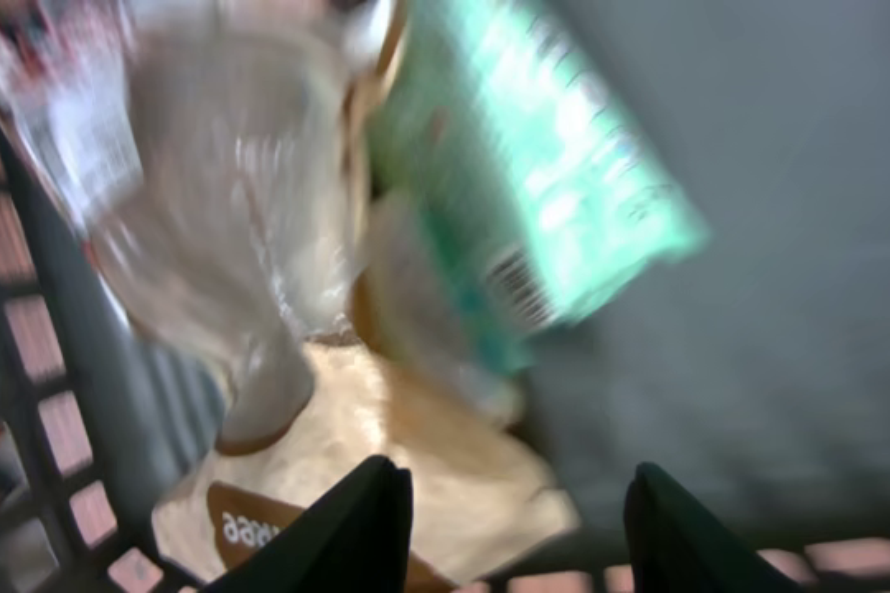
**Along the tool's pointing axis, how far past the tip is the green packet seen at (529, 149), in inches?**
approximately 3.8 inches

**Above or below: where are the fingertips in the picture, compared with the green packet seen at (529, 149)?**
below

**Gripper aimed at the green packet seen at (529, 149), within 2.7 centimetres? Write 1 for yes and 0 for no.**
0

